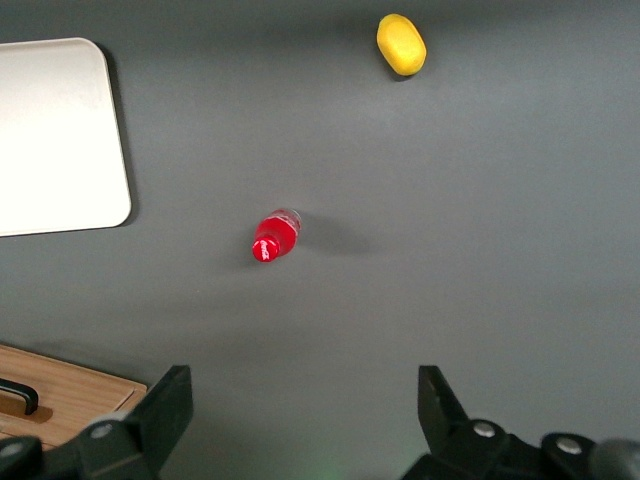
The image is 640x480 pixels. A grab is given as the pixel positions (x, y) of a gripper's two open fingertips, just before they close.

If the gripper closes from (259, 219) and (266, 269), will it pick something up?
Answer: Yes

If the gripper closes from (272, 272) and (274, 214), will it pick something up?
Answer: Yes

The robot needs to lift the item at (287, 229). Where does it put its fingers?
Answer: [[273, 272], [274, 215]]

